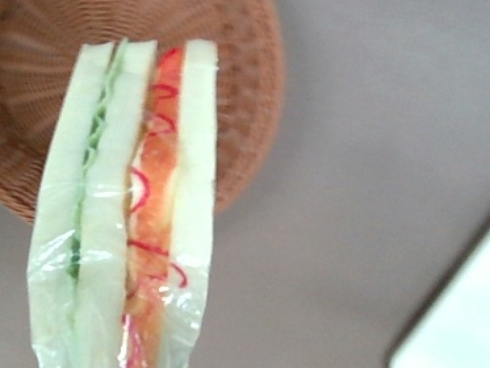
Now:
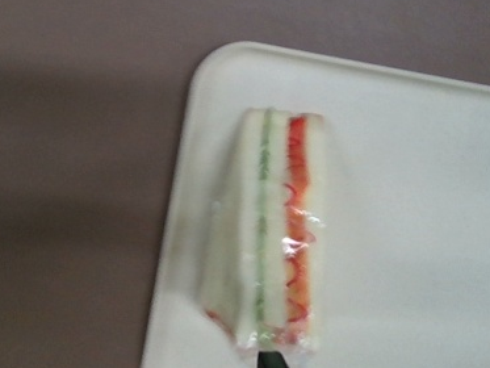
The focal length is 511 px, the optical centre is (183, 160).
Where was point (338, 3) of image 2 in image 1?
out of view
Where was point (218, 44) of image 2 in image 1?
out of view
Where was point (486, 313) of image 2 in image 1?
out of view
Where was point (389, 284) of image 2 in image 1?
out of view
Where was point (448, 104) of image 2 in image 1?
out of view
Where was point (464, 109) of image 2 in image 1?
out of view
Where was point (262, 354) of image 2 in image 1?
on the gripper
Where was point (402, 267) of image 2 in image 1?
out of view
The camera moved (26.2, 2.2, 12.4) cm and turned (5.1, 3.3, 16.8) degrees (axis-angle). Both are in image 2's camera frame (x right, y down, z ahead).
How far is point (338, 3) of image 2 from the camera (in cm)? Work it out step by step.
Match in image 1: out of view, so can't triangulate
Depth by eye ≈ 31.7 cm
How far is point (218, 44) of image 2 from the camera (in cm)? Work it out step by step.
Match in image 1: out of view, so can't triangulate
Depth by eye ≈ 32.3 cm
